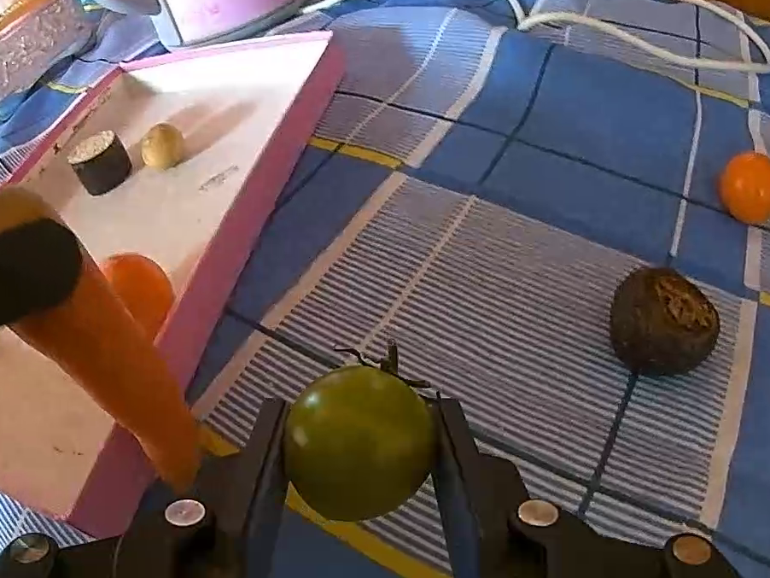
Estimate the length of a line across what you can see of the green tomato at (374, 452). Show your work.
True span ≈ 3.1 cm
Edge pixels: (313, 381), (412, 496)
Span in pixels = √((412 − 313)² + (496 − 381)²) = 152 px
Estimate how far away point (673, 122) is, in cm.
24.4
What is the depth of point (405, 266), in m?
0.212
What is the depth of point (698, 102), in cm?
25.1
